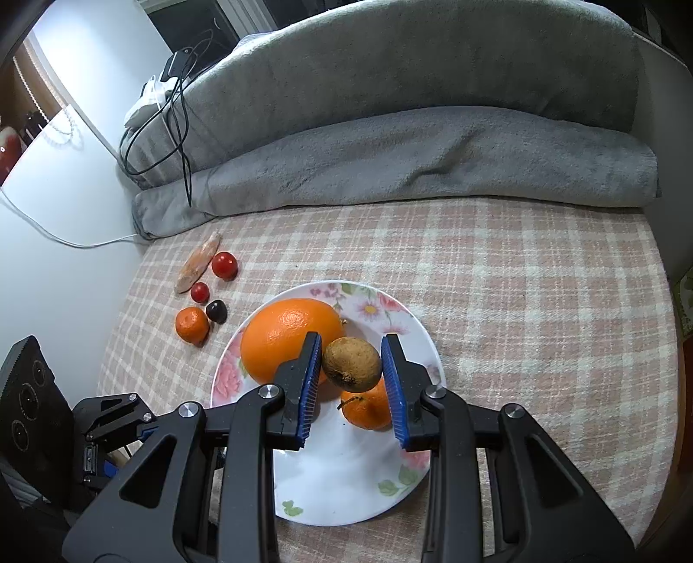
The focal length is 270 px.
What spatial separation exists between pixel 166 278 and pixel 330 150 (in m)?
0.326

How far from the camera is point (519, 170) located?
19.0 centimetres

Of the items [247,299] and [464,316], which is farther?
[247,299]

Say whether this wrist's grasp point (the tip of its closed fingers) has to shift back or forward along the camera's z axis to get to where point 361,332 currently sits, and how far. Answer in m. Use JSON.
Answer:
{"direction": "forward", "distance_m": 0.060}

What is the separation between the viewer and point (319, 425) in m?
0.172

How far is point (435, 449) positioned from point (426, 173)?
0.769 ft

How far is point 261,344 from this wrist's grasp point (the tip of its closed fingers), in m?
0.060

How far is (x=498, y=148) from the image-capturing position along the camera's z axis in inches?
7.57

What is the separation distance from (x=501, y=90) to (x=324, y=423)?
321 mm

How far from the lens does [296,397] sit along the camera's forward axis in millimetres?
77

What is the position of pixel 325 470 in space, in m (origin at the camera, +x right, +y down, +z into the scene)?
(-0.015, 0.136, 0.147)

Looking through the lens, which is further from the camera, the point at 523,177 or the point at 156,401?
the point at 156,401

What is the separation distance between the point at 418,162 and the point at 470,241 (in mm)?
89

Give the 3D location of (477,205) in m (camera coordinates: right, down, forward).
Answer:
(0.124, -0.066, 0.230)

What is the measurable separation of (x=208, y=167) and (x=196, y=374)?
1.027 ft

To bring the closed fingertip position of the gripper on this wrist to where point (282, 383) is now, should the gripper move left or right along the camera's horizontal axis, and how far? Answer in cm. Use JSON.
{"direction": "left", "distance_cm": 2.4}

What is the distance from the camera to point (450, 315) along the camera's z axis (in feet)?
0.618

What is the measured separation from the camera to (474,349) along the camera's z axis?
16.9 centimetres

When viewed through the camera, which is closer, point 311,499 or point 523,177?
point 311,499

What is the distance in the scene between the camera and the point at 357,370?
4.52 inches

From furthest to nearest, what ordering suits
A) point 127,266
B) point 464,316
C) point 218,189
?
point 127,266 → point 218,189 → point 464,316

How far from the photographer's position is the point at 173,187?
0.393 metres

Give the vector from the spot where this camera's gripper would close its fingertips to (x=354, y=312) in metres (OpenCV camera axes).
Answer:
(0.003, -0.008, 0.065)

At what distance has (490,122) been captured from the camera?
0.186 m

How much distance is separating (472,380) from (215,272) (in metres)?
0.282

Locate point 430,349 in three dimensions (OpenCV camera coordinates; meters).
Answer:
(0.049, 0.045, 0.149)

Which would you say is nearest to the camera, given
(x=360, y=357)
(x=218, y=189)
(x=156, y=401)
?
(x=360, y=357)
